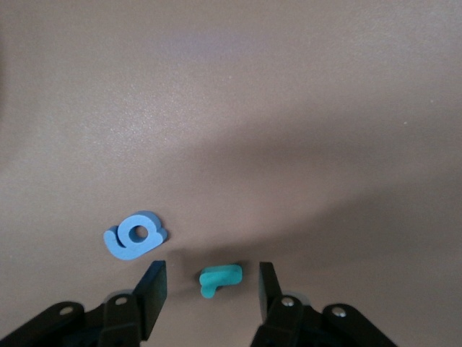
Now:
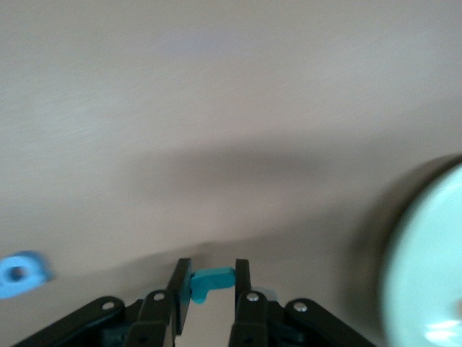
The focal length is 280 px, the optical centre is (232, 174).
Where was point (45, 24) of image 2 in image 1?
out of view
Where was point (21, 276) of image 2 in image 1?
[142, 236]
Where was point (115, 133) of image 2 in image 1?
[212, 72]
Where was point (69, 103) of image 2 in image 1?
[162, 48]
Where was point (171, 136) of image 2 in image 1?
[272, 66]
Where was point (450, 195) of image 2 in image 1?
out of view
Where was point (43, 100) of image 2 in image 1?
[137, 51]
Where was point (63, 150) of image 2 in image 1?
[163, 100]
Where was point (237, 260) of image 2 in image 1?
on the gripper
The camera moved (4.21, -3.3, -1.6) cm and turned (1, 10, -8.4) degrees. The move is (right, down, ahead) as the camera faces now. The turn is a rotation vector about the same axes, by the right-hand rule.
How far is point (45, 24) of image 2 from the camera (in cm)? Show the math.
In image 1: out of view, so can't triangulate
Estimated depth ≈ 16.1 cm
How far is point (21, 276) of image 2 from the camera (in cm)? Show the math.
In image 1: (142, 236)
Lens distortion: small
With the camera's turn undone = (142, 236) rotated by (-1, -10, 8.4) degrees = (74, 228)
Disparity in x = 74 - 21 = 53 px
Pixels from centre = 74 - 232 = -158 px
Depth = (focal length * move right - pixels from centre * move ahead) / disparity = (280 * 4.21 - (-158) * (-1.6)) / 53 = (1178.8 - 252.8) / 53 = 926 / 53 = 17.5 cm
